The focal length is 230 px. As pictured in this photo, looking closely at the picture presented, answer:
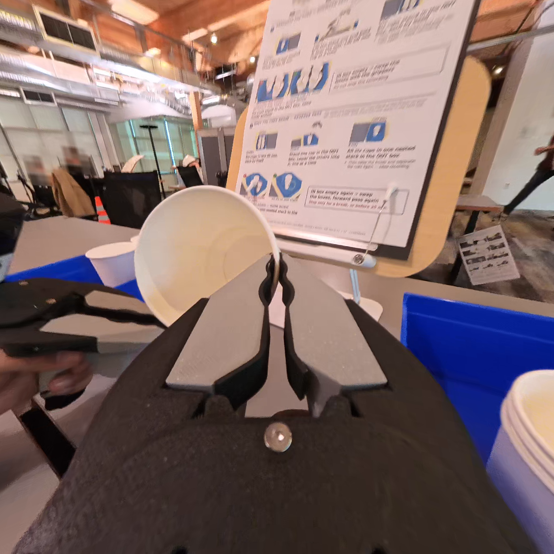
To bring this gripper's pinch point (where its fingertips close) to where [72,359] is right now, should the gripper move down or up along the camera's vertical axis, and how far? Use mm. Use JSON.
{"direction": "down", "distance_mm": 87}

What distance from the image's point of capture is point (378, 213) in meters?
0.275

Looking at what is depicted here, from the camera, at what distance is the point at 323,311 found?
89mm

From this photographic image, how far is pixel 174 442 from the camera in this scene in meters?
0.049

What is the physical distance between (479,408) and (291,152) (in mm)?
398

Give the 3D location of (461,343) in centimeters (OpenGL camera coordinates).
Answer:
(22.4, -8.1, -28.3)

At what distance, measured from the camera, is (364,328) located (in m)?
0.082

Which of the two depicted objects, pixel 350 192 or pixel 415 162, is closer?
pixel 415 162

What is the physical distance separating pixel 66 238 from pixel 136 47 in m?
5.891

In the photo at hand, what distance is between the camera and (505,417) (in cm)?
13.8

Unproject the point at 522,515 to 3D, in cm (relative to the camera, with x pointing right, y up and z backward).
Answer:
(13.5, -13.2, -12.8)

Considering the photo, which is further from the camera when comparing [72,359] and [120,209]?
[120,209]

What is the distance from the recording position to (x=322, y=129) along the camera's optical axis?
1.036 ft

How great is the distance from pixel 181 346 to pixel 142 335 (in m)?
0.157

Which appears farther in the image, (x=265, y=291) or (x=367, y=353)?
(x=265, y=291)

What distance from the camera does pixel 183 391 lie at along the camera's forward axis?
6.3 cm

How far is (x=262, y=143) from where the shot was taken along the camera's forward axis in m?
0.371

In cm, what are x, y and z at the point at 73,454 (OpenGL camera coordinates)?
(-20.4, -17.7, -23.3)

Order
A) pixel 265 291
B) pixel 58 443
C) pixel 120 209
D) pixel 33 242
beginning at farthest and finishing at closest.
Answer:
pixel 120 209 > pixel 33 242 > pixel 58 443 > pixel 265 291

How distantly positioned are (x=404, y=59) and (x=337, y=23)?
12.1 centimetres

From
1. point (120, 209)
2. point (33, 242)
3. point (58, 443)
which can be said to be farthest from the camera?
point (120, 209)

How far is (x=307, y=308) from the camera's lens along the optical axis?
91 millimetres

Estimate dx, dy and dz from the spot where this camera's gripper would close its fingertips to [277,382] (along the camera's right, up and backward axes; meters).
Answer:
(0.001, -0.151, -0.148)

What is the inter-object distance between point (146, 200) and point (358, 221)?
2.184 meters

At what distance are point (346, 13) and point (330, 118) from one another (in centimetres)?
13.8

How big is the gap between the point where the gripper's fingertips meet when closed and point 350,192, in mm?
194

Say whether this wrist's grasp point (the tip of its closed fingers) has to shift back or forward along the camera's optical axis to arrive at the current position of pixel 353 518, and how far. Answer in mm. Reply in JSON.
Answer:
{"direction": "back", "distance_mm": 113}
